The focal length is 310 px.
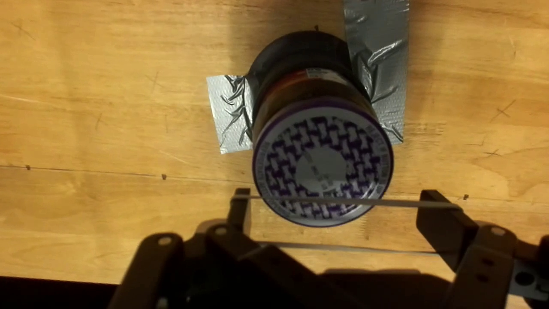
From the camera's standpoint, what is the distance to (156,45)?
0.832 feet

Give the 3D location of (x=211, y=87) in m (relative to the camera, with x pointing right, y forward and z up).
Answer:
(-0.055, 0.266, 0.057)

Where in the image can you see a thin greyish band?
(398,203)

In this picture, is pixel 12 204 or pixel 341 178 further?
pixel 12 204

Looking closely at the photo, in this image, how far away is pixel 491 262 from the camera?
9.1 centimetres

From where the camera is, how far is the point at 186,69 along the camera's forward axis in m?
0.26

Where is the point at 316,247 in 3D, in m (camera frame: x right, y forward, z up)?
(0.042, 0.330, -0.097)

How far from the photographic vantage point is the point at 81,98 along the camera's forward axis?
0.28 metres

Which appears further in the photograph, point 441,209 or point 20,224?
point 20,224

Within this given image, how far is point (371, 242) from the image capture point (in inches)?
12.93

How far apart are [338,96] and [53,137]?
0.28 meters

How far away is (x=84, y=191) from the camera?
31.3cm

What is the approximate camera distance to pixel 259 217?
1.048ft

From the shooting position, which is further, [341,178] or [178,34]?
[178,34]

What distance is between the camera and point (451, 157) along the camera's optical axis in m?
0.28

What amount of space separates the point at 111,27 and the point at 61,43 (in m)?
0.04

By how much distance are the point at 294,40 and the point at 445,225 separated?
0.17m

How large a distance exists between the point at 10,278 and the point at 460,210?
47.8 centimetres
